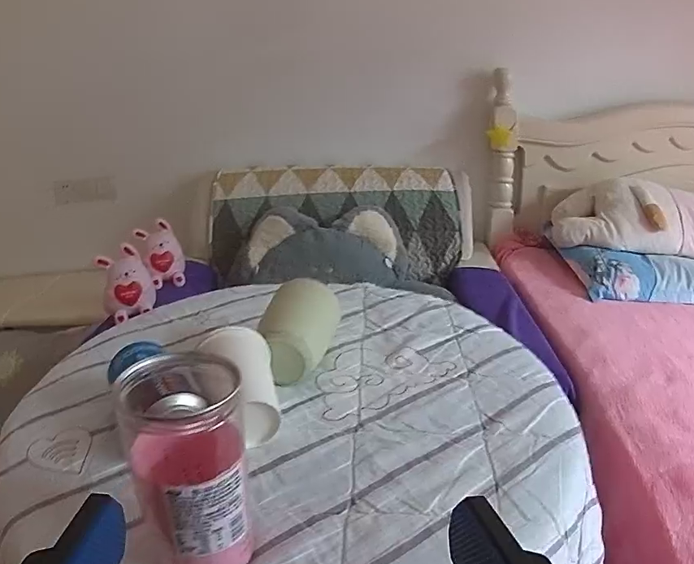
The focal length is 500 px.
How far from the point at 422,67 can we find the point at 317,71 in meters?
0.292

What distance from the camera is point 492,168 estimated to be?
1.369 meters

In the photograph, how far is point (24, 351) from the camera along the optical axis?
1081mm

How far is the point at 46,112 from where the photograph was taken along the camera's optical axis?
1.390 meters

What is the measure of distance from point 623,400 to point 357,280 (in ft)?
2.092

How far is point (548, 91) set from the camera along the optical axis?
130.6cm

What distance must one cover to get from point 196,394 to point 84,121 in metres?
1.503

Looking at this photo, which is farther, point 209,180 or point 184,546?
point 209,180

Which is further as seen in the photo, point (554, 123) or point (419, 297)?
point (554, 123)

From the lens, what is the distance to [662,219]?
3.683ft

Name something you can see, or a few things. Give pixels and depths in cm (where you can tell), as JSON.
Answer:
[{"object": "white paper cup", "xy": [250, 385]}, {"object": "pink label", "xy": [197, 466], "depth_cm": 22.3}, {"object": "round quilt-covered table", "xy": [376, 466], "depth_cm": 35.5}]

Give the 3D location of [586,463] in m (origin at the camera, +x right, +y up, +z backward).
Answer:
(0.212, -0.146, -0.379)

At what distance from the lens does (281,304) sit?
19.50 inches

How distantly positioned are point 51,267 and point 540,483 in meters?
1.735

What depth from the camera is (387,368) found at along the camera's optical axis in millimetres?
497

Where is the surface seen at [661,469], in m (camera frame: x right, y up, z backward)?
(0.431, -0.223, -0.544)

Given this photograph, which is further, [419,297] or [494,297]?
[494,297]

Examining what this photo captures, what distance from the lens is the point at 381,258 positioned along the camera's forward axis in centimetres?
117.7
